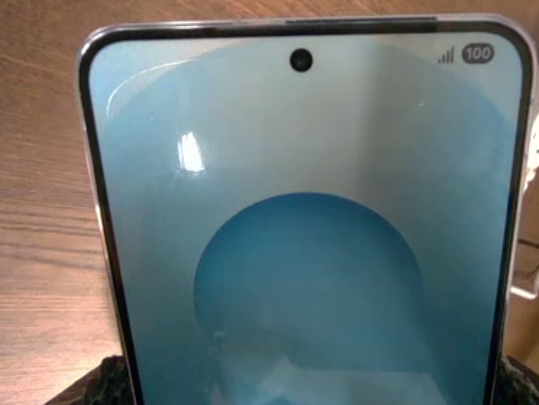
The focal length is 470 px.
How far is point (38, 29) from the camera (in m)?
0.199
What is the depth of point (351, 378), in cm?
8.9
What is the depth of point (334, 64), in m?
0.072
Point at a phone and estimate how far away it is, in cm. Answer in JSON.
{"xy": [307, 143], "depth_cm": 7.6}
